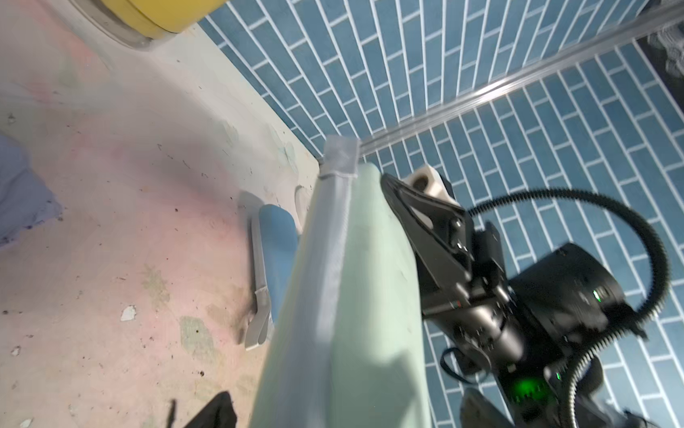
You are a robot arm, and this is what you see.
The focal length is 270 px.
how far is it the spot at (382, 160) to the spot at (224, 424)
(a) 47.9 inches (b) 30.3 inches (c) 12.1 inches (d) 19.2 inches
b
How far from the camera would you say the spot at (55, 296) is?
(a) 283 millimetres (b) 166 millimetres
b
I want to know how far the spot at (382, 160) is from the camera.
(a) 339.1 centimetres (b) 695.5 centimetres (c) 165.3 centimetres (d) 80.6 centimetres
d
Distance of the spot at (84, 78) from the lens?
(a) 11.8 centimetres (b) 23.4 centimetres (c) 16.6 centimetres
b
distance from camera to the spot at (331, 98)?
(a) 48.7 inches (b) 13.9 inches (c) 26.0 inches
c
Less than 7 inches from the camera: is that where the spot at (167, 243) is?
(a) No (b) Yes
a
